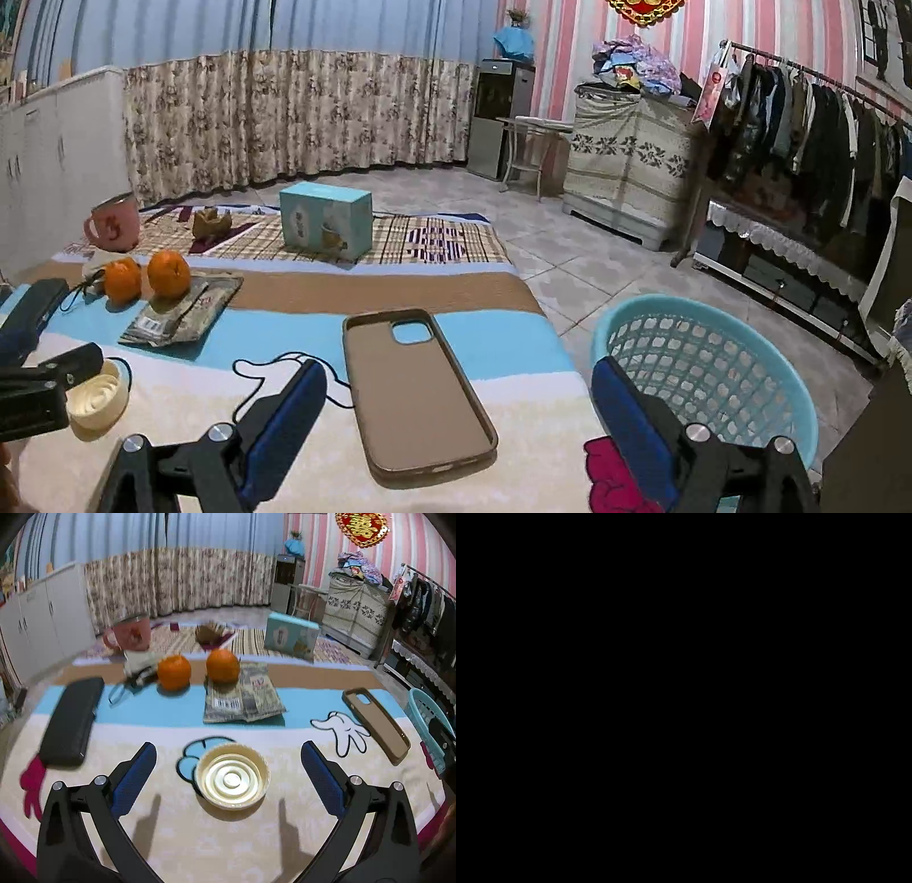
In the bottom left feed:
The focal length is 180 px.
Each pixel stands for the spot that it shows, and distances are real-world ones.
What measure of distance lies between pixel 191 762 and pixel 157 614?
2.35m

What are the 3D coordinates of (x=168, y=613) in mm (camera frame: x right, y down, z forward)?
(-829, -1166, 2167)

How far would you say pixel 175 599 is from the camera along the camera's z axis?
6.664 feet

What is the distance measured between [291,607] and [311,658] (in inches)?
102.06

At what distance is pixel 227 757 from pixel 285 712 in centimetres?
10.4

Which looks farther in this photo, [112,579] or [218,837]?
[112,579]

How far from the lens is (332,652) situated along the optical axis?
1.246 ft

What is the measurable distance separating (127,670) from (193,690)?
102 millimetres

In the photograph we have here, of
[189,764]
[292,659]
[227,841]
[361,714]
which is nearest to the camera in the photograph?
[227,841]

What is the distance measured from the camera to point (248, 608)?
2.61 metres

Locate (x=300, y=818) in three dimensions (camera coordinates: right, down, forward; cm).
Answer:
(6.2, 10.3, 11.7)

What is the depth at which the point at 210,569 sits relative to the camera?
1985 mm

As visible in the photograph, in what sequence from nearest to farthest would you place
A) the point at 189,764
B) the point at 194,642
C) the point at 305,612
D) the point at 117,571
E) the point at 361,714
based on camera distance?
the point at 189,764, the point at 361,714, the point at 194,642, the point at 117,571, the point at 305,612

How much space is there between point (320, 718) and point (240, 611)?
2576 millimetres

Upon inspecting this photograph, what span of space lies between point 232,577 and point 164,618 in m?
1.19

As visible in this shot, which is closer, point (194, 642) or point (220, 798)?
point (220, 798)

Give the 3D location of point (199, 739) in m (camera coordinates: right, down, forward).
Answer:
(-0.030, 0.043, 0.179)

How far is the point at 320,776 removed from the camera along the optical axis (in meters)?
0.08

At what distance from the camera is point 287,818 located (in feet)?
0.39

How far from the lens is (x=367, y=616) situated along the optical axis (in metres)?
1.35

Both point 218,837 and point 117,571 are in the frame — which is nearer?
point 218,837

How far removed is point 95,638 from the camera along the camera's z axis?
4.488 feet

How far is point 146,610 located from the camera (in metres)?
1.88
